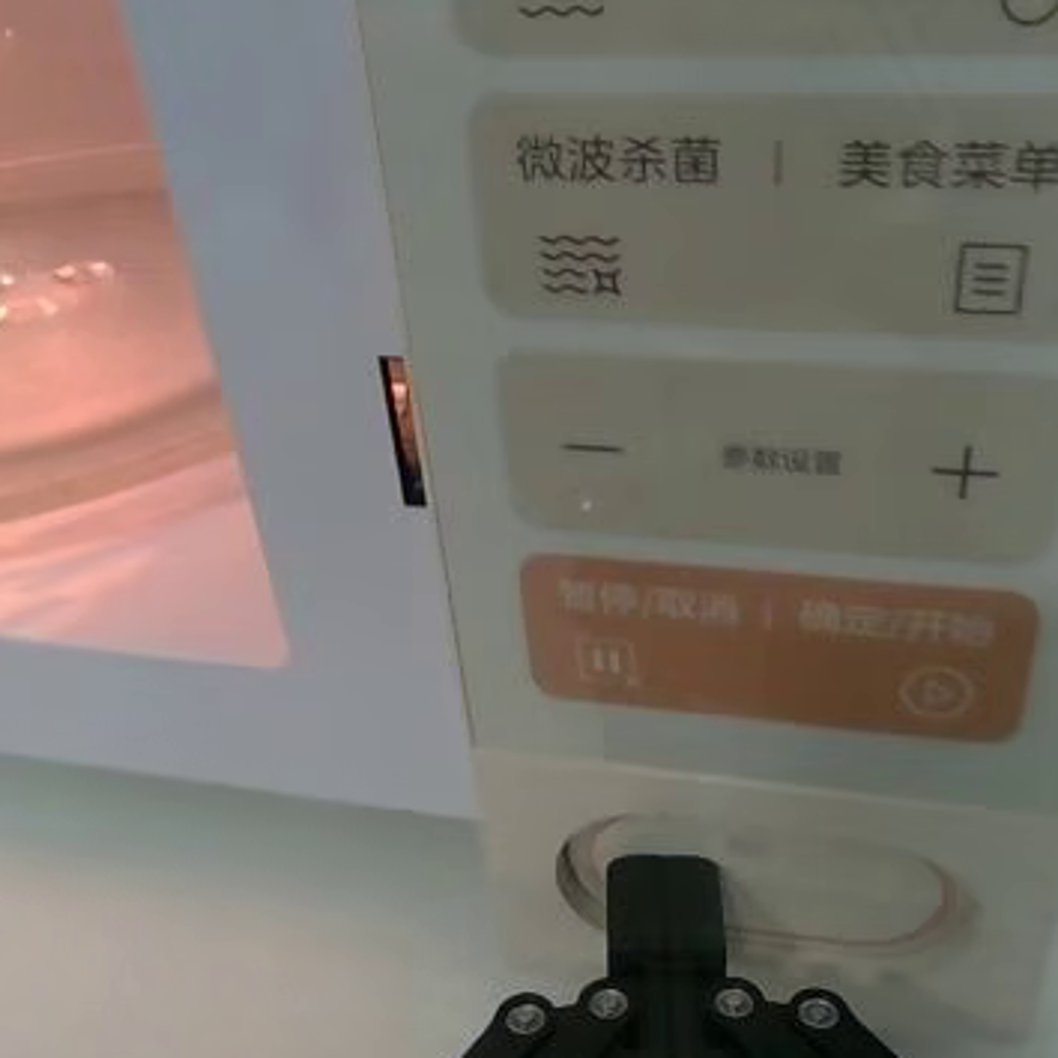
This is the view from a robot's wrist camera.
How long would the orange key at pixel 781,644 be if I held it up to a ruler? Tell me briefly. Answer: around 0.060 m
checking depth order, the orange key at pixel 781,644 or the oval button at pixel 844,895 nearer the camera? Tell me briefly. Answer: The orange key is closer.
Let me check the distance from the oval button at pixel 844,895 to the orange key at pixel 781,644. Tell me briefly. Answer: Just about 0.045 m.
